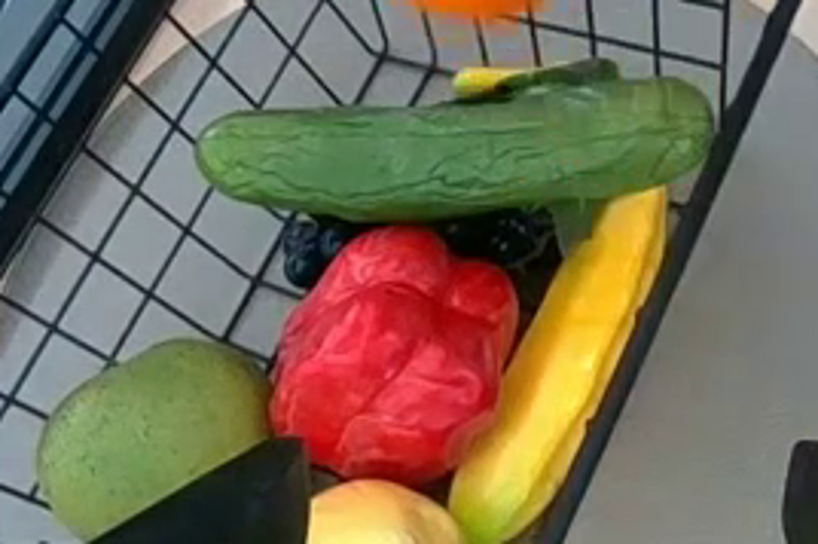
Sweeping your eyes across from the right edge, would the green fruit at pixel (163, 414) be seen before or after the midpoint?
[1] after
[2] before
[1]

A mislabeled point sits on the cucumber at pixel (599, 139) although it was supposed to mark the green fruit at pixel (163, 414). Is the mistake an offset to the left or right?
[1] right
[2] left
[1]

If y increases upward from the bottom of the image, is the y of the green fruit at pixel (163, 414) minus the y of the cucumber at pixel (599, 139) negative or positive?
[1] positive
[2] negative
[2]

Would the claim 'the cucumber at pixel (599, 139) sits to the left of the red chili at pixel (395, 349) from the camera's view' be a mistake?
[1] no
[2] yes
[2]

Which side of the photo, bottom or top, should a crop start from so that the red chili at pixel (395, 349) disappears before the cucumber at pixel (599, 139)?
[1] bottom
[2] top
[1]

